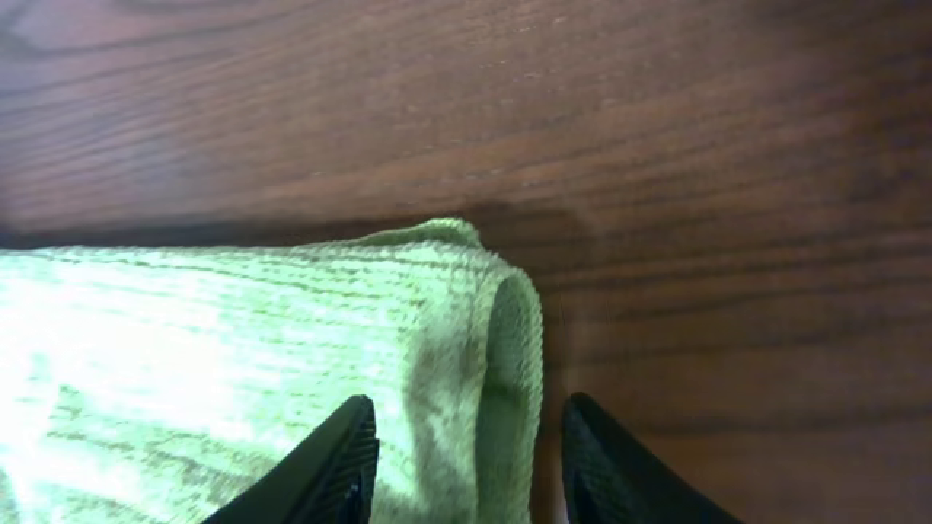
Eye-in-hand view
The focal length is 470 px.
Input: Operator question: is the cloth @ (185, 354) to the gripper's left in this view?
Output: Yes
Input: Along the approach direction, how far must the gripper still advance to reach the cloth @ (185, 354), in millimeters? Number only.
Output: 38
